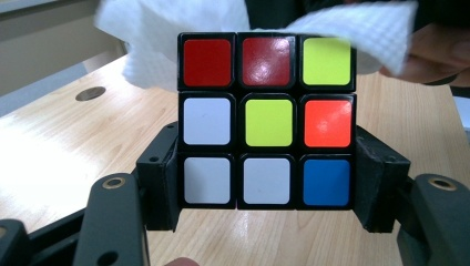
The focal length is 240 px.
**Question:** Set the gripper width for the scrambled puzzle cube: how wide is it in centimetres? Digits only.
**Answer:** 5.9

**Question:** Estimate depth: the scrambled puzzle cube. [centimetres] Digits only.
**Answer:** 8.0

